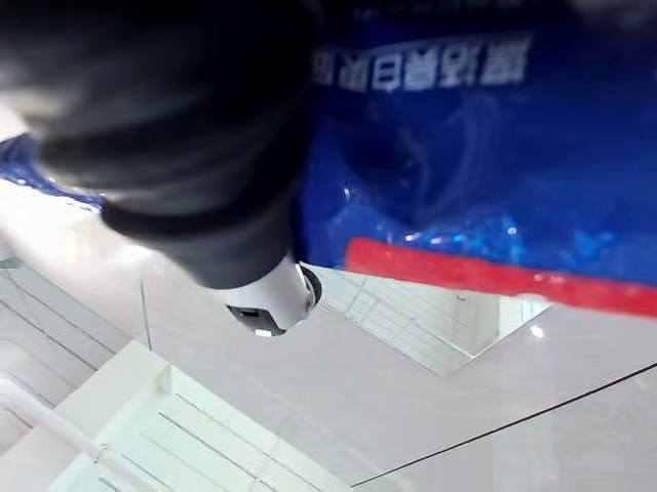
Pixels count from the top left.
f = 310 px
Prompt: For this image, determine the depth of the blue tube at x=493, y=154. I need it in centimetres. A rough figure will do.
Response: 6

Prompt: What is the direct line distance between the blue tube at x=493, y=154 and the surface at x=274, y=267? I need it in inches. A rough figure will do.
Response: 2

